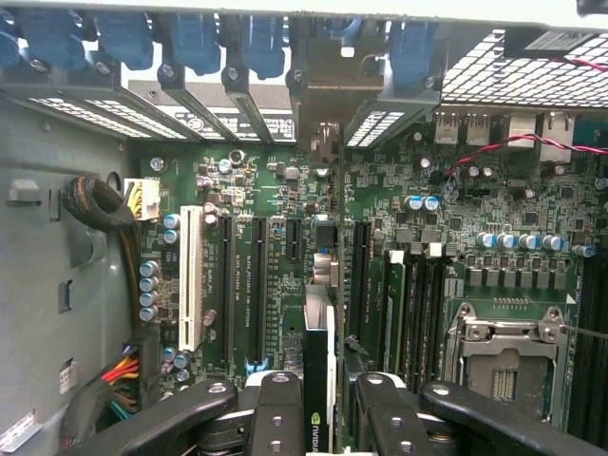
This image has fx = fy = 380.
[INFO] the spot at (428,190) distance to camera: 22.6 centimeters.
[INFO] depth to the spot at (242,180): 22.7 centimeters.
[INFO] the spot at (227,424) distance to camera: 9.0 centimeters.
